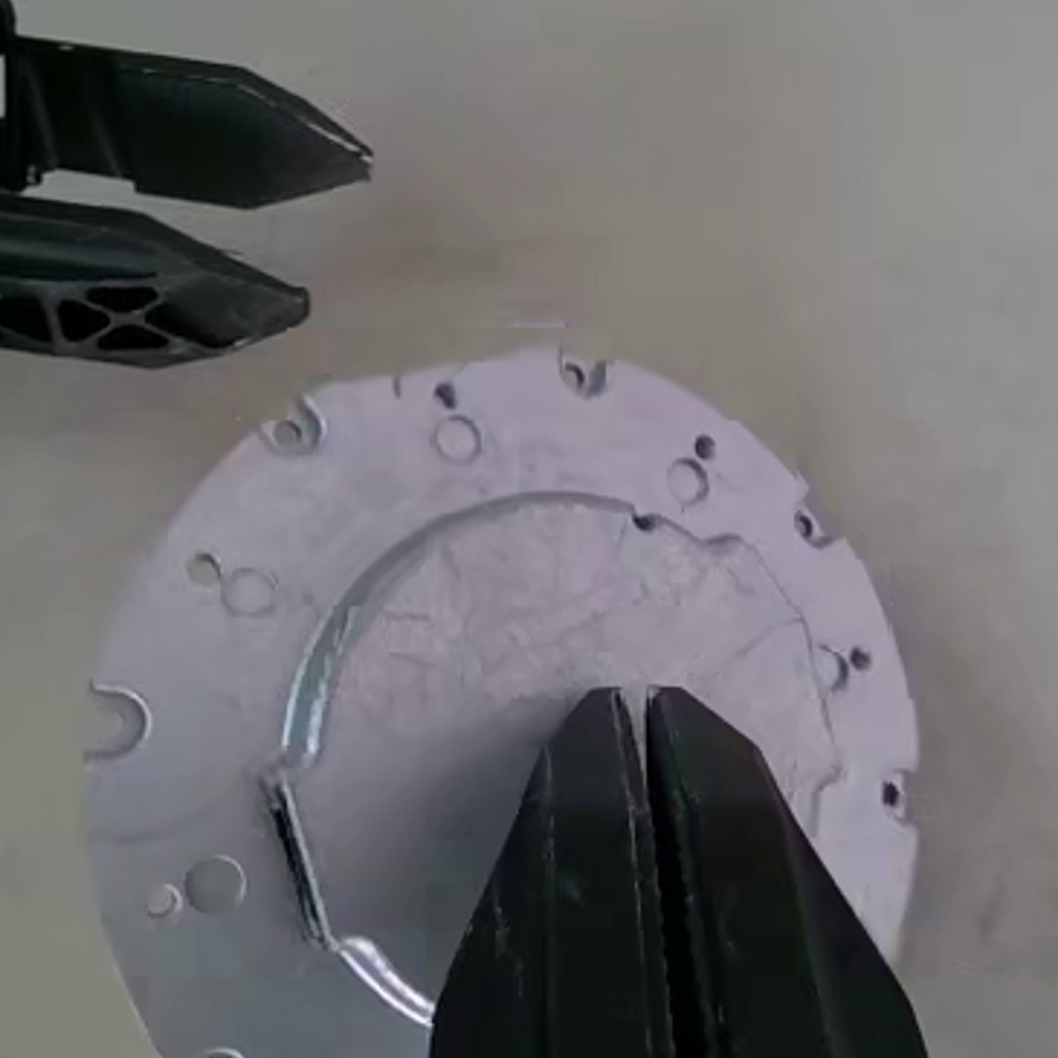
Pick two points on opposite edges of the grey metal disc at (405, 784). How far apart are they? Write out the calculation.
Real size ≈ 8.3 cm
Edges: (115, 950), (836, 540)
Size in pixels = √((836 − 115)² + (950 − 540)²) = 829 px
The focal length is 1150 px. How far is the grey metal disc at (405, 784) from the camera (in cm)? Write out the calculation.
Distance = focal length × real size / size in pixels = 1150 × 8.3 / 829 = 11.5 cm
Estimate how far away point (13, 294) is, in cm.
17.5
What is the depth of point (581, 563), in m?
0.114
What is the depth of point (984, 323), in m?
0.224
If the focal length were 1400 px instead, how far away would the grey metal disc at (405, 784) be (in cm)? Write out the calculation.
Distance = focal length × real size / size in pixels = 1400 × 8.3 / 829 = 14.0 cm
